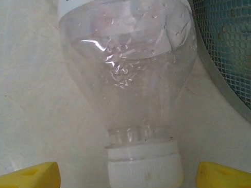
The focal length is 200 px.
Q: how much to move the arm left or right and up or down so it lines up with the white cap near x=145, y=172
A: 0.2 inches right and 0.5 inches up
Q: Estimate how far from the lens the white cap near x=145, y=172 is.
A: roughly 3.0 inches
